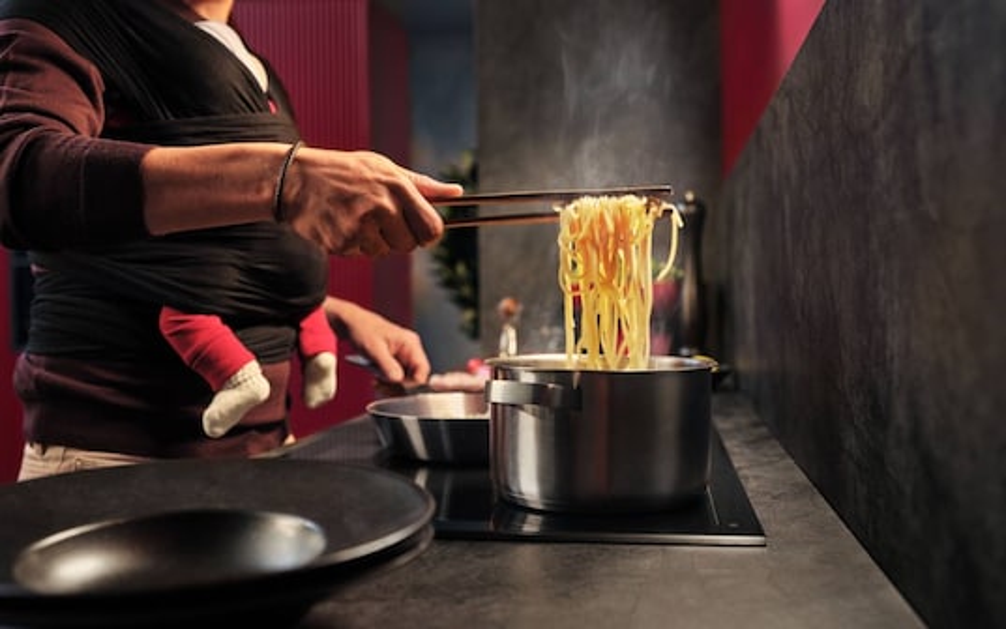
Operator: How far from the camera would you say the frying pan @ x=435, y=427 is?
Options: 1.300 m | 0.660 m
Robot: 1.300 m
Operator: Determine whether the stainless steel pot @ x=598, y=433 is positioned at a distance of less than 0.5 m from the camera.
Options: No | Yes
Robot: No
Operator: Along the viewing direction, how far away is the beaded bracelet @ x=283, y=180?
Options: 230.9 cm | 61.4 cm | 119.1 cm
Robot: 119.1 cm
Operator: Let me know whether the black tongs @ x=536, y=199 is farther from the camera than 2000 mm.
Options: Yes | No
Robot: No
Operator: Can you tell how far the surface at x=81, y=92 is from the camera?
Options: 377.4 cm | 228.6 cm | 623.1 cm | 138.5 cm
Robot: 138.5 cm
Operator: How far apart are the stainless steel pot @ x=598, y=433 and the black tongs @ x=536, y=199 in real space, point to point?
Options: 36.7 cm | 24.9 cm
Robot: 24.9 cm
